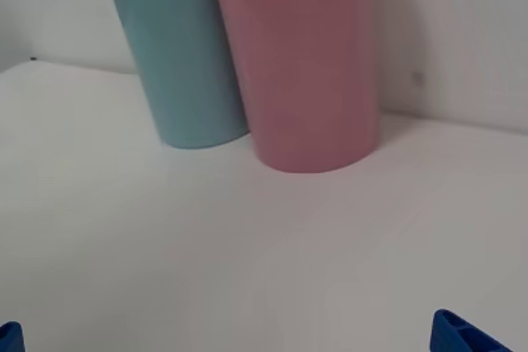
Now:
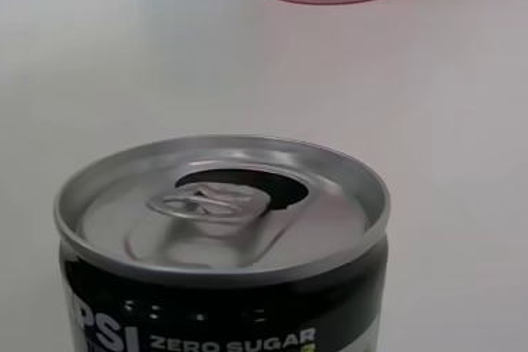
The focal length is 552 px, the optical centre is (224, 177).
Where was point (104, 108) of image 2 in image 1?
[127, 292]
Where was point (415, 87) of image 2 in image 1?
[348, 278]
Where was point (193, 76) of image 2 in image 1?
[192, 258]
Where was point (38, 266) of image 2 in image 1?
out of view
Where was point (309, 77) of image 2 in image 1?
[274, 263]
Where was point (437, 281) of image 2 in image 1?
out of view
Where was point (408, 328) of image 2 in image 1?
out of view
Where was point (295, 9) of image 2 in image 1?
[277, 176]
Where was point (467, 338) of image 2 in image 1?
out of view
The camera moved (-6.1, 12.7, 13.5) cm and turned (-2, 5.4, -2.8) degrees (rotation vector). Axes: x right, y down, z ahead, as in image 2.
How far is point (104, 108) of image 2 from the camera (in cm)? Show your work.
Match in image 1: (127, 292)
Lens distortion: small
With the camera's turn undone = (127, 292) rotated by (2, -5.4, 2.8) degrees = (68, 268)
Disparity in y = 268 − 108 = 160 px
Pixels from centre = 268 − 177 = 91 px
Depth = (focal length × move down − pixels from centre × move ahead) / disparity = (552 × 12.7 − 91 × 13.5) / 160 = (7010.4 − 1228.5) / 160 = 5781.9 / 160 = 36.1 cm
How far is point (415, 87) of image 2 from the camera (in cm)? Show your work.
Match in image 1: (348, 278)
Lens distortion: small
With the camera's turn undone = (348, 278) rotated by (2, -5.4, 2.8) degrees = (289, 261)
Disparity in y = 261 − 87 = 174 px
Pixels from centre = 261 − 177 = 84 px
Depth = (focal length × move down − pixels from centre × move ahead) / disparity = (552 × 12.7 − 84 × 13.5) / 174 = (7010.4 − 1134) / 174 = 5876.4 / 174 = 33.8 cm
